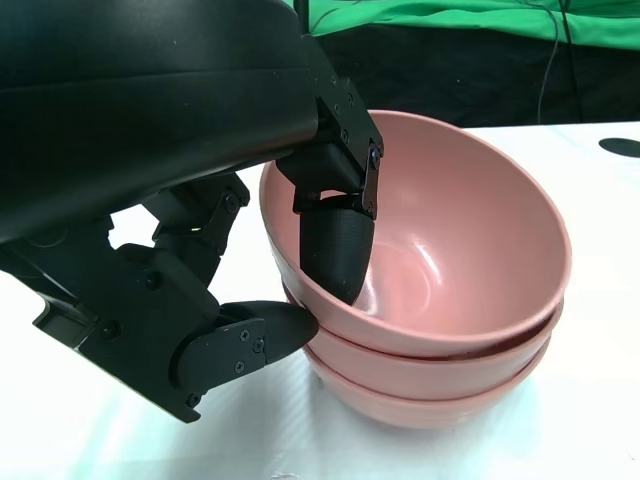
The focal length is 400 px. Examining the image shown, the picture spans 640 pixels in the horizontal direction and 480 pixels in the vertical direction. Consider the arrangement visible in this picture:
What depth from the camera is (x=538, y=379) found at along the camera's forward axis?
20.8cm

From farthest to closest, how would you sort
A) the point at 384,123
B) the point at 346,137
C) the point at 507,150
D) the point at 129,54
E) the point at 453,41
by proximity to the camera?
the point at 453,41, the point at 507,150, the point at 384,123, the point at 346,137, the point at 129,54

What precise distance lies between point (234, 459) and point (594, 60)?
2.805 feet

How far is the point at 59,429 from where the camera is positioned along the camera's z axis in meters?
0.190

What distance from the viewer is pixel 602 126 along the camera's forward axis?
1.654 ft

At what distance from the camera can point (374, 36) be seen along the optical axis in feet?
2.207

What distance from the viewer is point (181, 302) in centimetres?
9.0

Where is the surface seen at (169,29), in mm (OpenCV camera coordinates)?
(-26, -35, 65)

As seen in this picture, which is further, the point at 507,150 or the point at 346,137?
the point at 507,150

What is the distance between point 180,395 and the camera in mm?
91

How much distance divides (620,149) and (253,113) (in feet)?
1.687

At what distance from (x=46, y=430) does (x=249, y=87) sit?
0.204m

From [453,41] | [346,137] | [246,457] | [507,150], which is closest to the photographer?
[346,137]

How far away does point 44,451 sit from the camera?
0.595 feet

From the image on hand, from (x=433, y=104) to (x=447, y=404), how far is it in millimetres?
676

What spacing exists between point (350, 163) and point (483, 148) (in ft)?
0.334

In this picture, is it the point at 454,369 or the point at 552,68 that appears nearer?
the point at 454,369

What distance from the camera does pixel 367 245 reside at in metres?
0.145

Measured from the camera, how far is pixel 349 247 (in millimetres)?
139

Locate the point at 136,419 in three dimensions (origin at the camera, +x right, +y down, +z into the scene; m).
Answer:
(-0.093, 0.089, 0.194)

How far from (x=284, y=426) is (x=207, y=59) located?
171 millimetres

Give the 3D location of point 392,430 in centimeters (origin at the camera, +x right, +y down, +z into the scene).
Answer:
(3.2, 9.1, 18.7)
